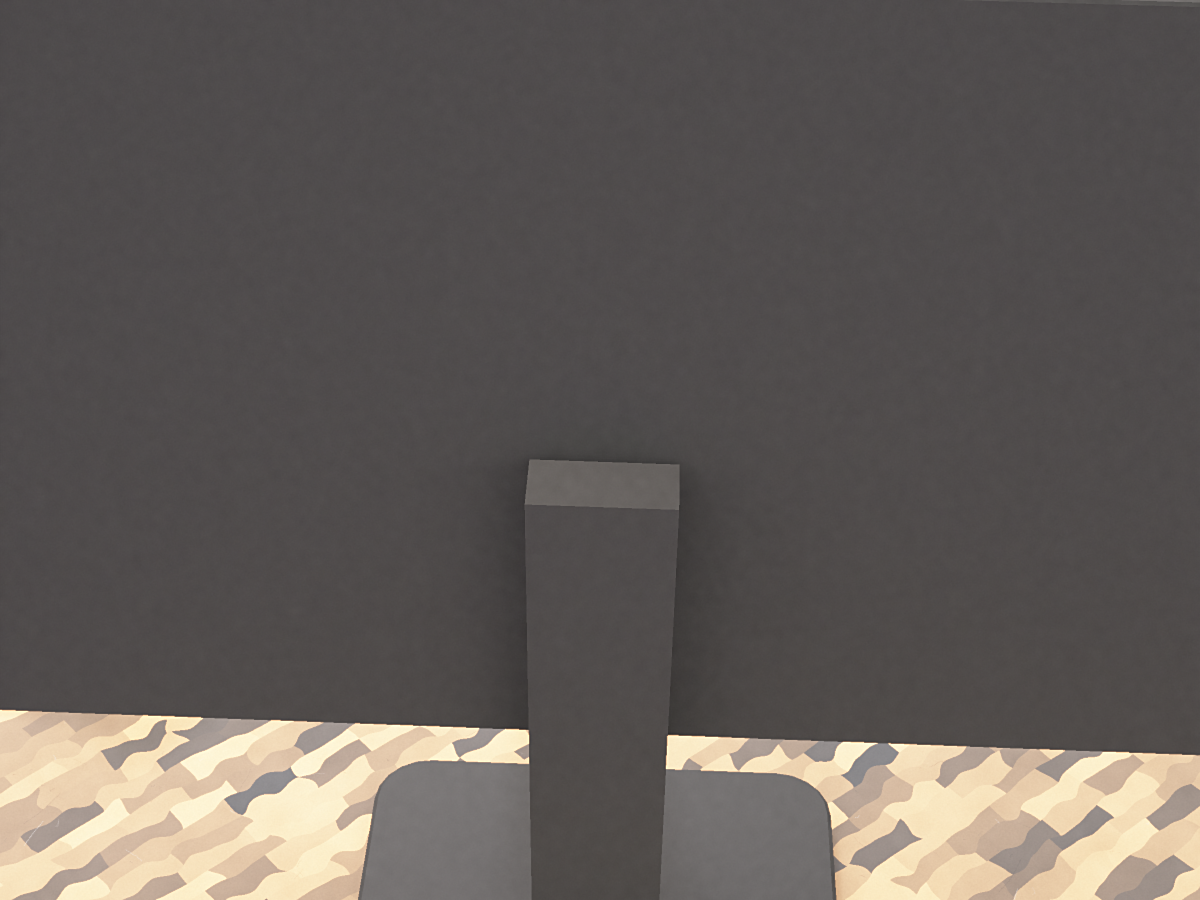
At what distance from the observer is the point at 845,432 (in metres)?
0.693

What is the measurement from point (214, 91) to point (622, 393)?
0.579ft

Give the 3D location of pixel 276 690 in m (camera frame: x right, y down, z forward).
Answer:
(-0.133, 0.099, 0.792)

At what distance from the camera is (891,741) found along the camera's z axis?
79.7cm

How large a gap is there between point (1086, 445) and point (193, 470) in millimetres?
327

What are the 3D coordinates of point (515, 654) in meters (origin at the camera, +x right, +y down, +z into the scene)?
(-0.034, 0.082, 0.773)

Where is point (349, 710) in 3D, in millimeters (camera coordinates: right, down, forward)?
(-104, 108, 798)

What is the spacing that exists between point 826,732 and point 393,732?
26.8 cm

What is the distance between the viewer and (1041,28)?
58.9 cm

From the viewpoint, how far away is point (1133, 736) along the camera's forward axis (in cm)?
78.9

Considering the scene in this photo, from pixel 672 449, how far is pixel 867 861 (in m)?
0.307

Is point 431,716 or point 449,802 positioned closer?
point 431,716

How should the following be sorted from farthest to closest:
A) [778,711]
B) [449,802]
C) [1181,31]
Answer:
[449,802] > [778,711] > [1181,31]

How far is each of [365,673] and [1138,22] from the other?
393mm

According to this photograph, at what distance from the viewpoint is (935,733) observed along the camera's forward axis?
0.793 metres

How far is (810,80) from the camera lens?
603mm

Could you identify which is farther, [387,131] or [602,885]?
[602,885]

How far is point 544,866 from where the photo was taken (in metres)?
0.816

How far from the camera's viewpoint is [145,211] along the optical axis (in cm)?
64.4

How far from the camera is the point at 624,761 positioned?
77.2cm

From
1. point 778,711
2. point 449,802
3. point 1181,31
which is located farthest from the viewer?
point 449,802

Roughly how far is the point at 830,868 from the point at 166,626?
333mm

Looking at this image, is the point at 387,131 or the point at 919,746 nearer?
the point at 387,131
